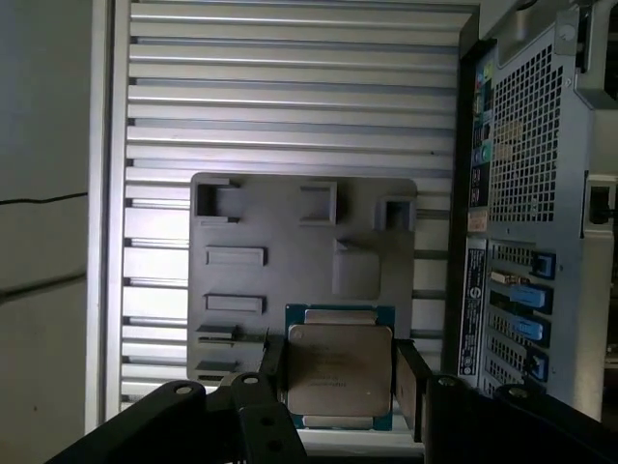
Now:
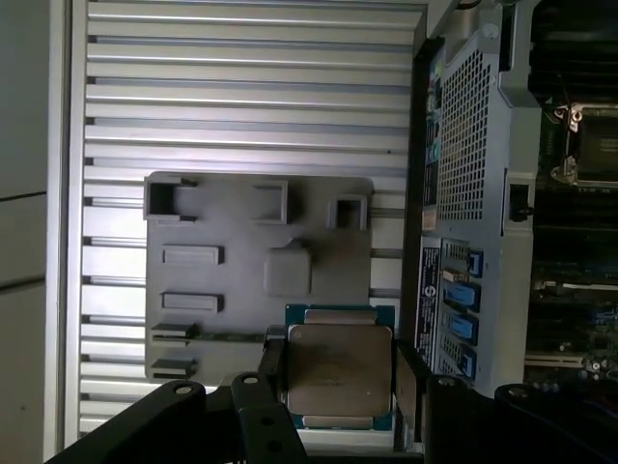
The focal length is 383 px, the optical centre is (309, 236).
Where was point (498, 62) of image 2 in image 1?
[574, 64]
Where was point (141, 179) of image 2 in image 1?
[185, 180]
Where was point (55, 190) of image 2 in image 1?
[97, 191]
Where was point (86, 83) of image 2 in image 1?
[128, 84]
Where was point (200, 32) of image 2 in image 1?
[243, 33]
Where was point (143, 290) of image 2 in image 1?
[185, 292]
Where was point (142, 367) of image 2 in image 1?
[184, 369]
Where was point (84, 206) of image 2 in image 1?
[125, 207]
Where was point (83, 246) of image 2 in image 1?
[124, 247]
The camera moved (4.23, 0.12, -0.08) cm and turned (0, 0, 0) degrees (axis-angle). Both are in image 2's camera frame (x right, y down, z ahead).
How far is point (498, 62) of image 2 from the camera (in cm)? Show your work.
Match in image 1: (574, 64)
Lens distortion: small
With the camera's turn undone = (574, 64) rotated by (0, 0, 0) degrees = (574, 64)
Parallax in x = 574 − 498 = 76 px
Pixels from centre = 574 − 309 = 265 px
Depth = (focal length × move right − pixels from centre × move ahead) / parallax = (383 × 4.23 − 265 × (-0.08)) / 76 = (1620.09 − (-21.2)) / 76 = 1641.29 / 76 = 21.6 cm
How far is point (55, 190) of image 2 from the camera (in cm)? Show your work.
Match in image 1: (97, 191)
Lens distortion: small
With the camera's turn undone = (97, 191) rotated by (0, 0, 0) degrees = (97, 191)
Parallax in x = 97 − 55 = 42 px
Pixels from centre = 97 − 309 = -212 px
Depth = (focal length × move right − pixels from centre × move ahead) / parallax = (383 × 4.23 − (-212) × (-0.08)) / 42 = (1620.09 − 16.96) / 42 = 1603.13 / 42 = 38.2 cm
